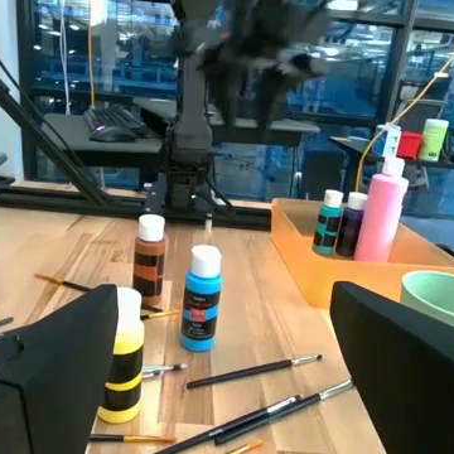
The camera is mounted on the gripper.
Give me the side offset to the orange tray seen at [365, 274], measured from the fingertips.
A) left 188 mm
B) right 188 mm
B
how far ahead of the gripper tips is the orange tray seen at [365, 274] along its axis
A) 327 mm
B) 513 mm
A
